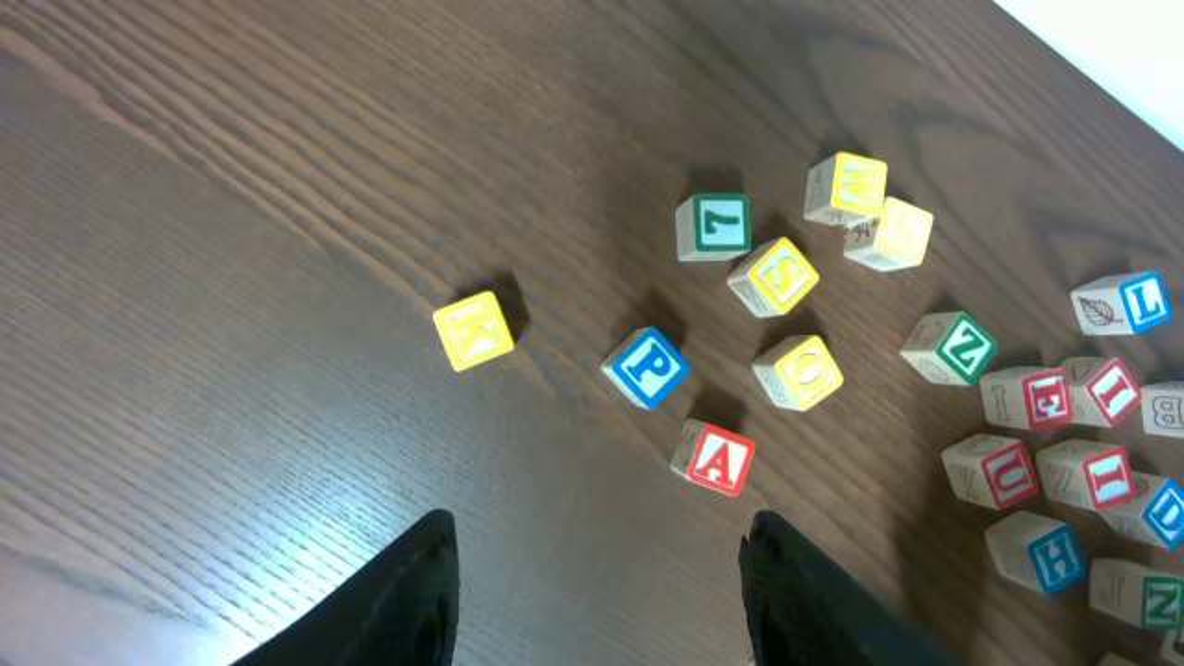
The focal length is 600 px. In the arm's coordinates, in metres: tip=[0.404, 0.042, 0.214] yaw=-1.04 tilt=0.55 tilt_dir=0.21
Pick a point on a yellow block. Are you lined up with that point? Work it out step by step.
Yellow block: pixel (470, 322)
Going straight down, the gripper lands at: (511, 423)
Error right in the image ≈ -0.022 m
Error up in the image ≈ 0.050 m
Image right, in the arm's axes = (cos(yaw), sin(yaw)) = (cos(-1.04), sin(-1.04)) = (0.506, -0.862)
Image up, in the arm's axes = (-sin(yaw), cos(yaw)) = (0.862, 0.506)
Move = error right · image right + error up · image up = -0.022 · (0.506, -0.862) + 0.050 · (0.862, 0.506) = (0.032, 0.044) m
New position = tip + move = (0.404, 0.042) + (0.032, 0.044) = (0.436, 0.086) m
Distance to move = √(0.032² + 0.044²) = 0.054 m
Lined up (within 0.02 m)? 0.054 ≥ 0.02, so no
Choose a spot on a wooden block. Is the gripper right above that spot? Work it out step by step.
Wooden block: pixel (796, 369)
Going straight down, the gripper lands at: (511, 423)
Error right in the image ≈ 0.141 m
Error up in the image ≈ 0.029 m
Image right, in the arm's axes = (cos(yaw), sin(yaw)) = (cos(-1.04), sin(-1.04)) = (0.506, -0.862)
Image up, in the arm's axes = (-sin(yaw), cos(yaw)) = (0.862, 0.506)
Move = error right · image right + error up · image up = 0.141 · (0.506, -0.862) + 0.029 · (0.862, 0.506) = (0.096, -0.107) m
New position = tip + move = (0.404, 0.042) + (0.096, -0.107) = (0.500, -0.065) m
Distance to move = √(0.096² + (-0.107)²) = 0.144 m
Lined up (within 0.02 m)? 0.144 ≥ 0.02, so no
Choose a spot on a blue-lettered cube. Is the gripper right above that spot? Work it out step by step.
Blue-lettered cube: pixel (1033, 546)
Going straight down, the gripper lands at: (511, 423)
Error right in the image ≈ 0.282 m
Error up in the image ≈ -0.067 m
Image right, in the arm's axes = (cos(yaw), sin(yaw)) = (cos(-1.04), sin(-1.04)) = (0.506, -0.862)
Image up, in the arm's axes = (-sin(yaw), cos(yaw)) = (0.862, 0.506)
Move = error right · image right + error up · image up = 0.282 · (0.506, -0.862) + (-0.067) · (0.862, 0.506) = (0.085, -0.277) m
New position = tip + move = (0.404, 0.042) + (0.085, -0.277) = (0.489, -0.235) m
Distance to move = √(0.085² + (-0.277)²) = 0.290 m
Lined up (within 0.02 m)? 0.290 ≥ 0.02, so no
